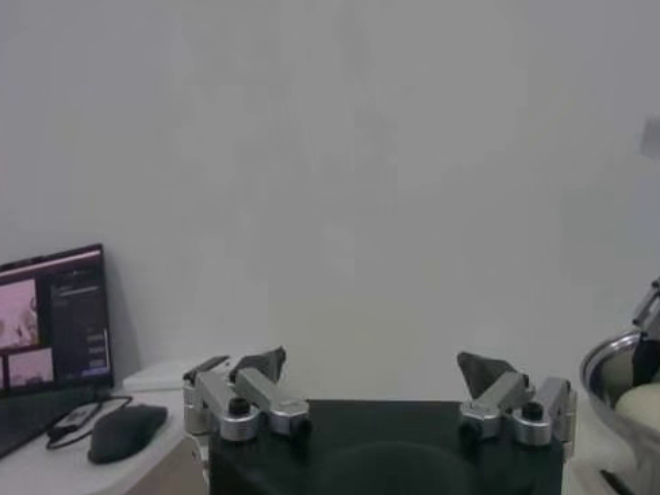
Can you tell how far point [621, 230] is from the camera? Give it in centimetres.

Its depth is about 59.1 centimetres.

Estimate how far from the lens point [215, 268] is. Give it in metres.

Somewhere near 0.779 metres.

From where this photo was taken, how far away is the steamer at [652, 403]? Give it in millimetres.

About 332 millimetres from the camera.

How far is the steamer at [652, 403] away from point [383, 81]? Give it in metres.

That's roughly 0.537 metres.

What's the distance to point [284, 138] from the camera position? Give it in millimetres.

Roughly 727 millimetres.

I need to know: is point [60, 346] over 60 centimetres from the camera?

Yep.

